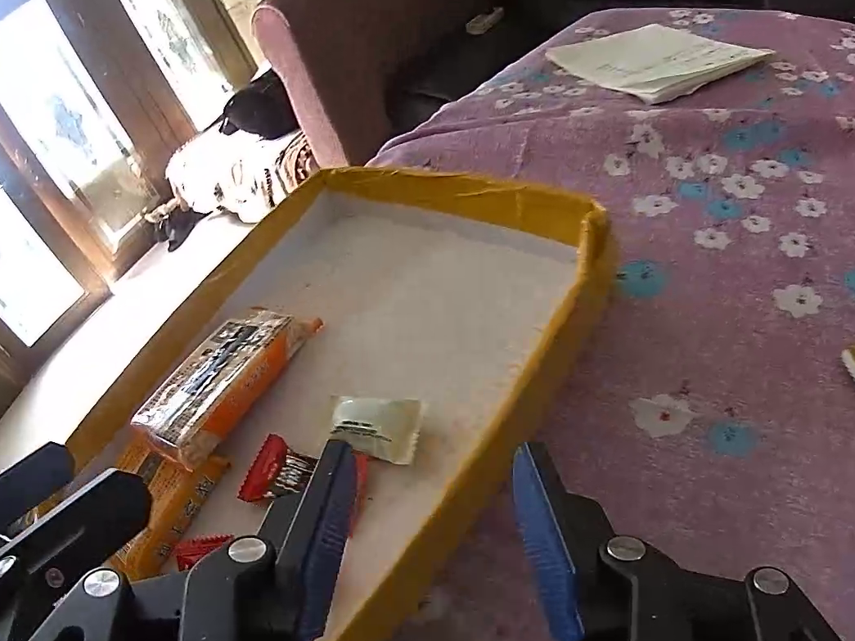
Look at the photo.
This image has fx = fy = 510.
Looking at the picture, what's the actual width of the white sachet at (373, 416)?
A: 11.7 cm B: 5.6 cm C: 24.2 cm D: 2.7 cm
D
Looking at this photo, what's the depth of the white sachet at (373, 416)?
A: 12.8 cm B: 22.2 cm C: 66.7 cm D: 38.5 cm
B
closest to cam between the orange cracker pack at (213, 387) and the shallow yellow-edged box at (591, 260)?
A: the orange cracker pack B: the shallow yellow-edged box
B
